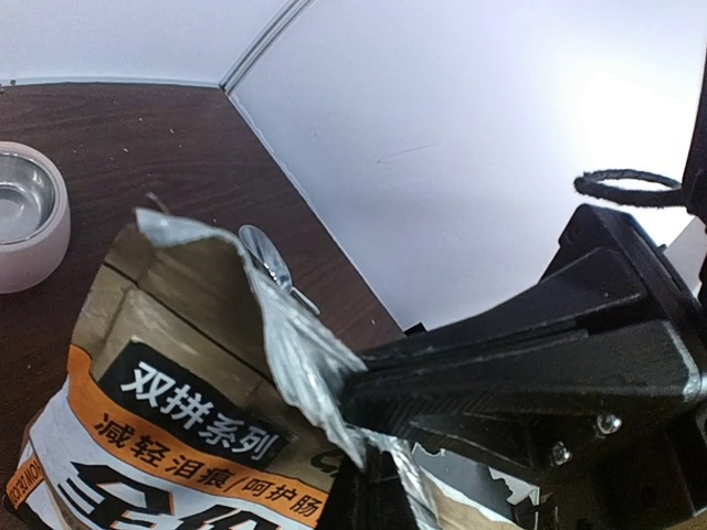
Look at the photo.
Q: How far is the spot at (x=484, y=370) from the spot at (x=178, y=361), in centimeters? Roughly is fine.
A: approx. 7 cm
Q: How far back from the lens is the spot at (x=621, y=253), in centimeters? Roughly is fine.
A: approx. 9 cm
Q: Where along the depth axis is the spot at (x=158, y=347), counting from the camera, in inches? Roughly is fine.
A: approx. 3 in
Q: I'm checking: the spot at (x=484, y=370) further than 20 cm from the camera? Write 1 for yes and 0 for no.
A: 0
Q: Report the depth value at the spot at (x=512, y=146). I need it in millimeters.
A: approx. 613 mm
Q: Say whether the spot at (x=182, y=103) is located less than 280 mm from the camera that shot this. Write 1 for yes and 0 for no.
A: 0
